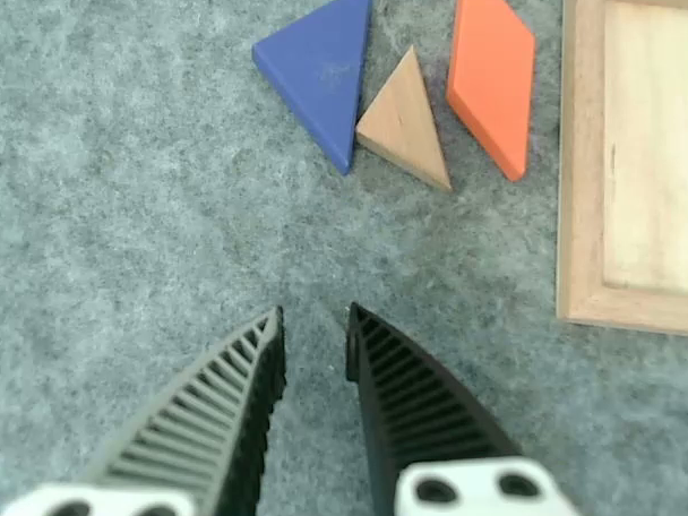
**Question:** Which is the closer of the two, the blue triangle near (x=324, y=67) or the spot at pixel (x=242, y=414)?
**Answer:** spot at pixel (x=242, y=414)

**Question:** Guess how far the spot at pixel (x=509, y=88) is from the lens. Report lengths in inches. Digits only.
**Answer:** 6.2

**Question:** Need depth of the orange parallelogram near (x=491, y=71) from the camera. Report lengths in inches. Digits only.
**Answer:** 6.2

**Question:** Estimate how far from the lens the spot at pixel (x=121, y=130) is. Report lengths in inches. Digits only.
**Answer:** 6.3

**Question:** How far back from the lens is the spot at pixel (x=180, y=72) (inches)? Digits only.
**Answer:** 6.5

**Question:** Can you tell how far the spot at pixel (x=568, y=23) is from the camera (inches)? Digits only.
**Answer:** 6.7

